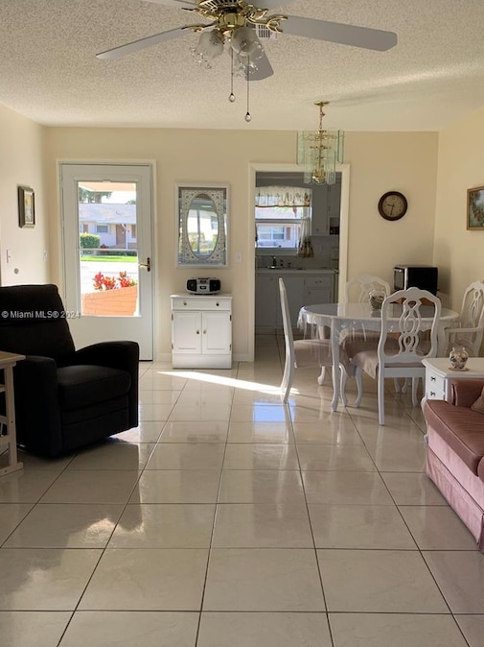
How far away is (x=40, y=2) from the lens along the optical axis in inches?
113

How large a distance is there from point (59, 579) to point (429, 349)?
3.25 metres

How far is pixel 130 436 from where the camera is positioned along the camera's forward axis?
4168mm

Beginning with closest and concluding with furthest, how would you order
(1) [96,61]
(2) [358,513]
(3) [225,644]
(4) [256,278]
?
(3) [225,644] < (2) [358,513] < (1) [96,61] < (4) [256,278]

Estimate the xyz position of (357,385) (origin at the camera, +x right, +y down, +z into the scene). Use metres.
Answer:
(0.97, 0.51, 4.96)

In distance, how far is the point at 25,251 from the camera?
5711mm

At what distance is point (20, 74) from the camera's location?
416 cm

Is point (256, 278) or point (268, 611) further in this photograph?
point (256, 278)

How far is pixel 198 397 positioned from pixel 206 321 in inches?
48.8

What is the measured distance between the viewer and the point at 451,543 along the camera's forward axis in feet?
8.74

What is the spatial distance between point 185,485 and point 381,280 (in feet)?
10.9

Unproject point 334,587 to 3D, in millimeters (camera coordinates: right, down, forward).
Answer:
(363, 1038, 2353)

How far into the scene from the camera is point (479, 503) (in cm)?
261

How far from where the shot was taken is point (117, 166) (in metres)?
6.31

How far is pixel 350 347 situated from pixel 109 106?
115 inches

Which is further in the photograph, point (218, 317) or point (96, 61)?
point (218, 317)

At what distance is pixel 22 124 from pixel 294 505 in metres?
4.42

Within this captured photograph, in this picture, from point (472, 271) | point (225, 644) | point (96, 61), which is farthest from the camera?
point (472, 271)

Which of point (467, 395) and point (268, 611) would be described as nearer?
point (268, 611)

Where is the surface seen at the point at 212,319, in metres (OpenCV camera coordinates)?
(-0.31, -0.05, 6.20)

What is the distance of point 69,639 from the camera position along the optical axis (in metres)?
2.07

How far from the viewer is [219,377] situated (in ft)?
19.4

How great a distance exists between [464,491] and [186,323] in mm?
3871
